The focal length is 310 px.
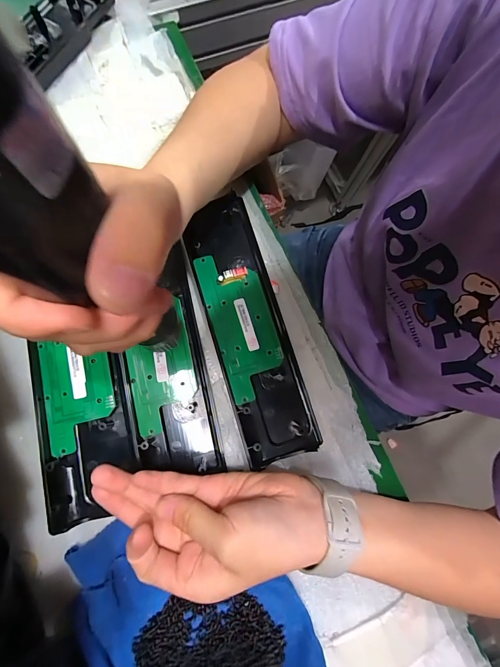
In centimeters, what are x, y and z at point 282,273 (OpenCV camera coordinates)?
(3.3, -6.0, 31.6)

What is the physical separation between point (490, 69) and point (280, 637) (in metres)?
0.41

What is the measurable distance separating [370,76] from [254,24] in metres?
0.30

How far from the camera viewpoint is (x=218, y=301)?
0.29 meters

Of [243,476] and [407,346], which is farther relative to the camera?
[407,346]

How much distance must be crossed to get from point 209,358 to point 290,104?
0.23m

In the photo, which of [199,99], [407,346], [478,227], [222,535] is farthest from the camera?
[407,346]

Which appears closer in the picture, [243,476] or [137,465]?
[243,476]

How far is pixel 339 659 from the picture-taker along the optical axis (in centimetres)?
24.9

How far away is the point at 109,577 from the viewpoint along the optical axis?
23.7cm

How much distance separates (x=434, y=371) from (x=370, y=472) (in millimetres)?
109

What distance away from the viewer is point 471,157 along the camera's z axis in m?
0.21

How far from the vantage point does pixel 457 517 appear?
0.859 ft

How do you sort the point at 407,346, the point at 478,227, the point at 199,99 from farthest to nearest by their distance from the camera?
1. the point at 407,346
2. the point at 199,99
3. the point at 478,227

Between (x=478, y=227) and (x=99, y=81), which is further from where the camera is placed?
(x=99, y=81)

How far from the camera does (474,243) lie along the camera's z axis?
22.9cm

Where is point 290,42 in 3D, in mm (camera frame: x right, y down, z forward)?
(32, -228, 246)

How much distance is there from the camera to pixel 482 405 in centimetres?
27.2

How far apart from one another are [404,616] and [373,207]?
1.168 feet

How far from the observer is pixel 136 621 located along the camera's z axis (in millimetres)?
241

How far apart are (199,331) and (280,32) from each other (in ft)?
0.83

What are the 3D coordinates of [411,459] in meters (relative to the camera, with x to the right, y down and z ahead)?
(0.582, 0.452, 1.132)

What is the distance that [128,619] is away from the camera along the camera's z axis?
24.1cm
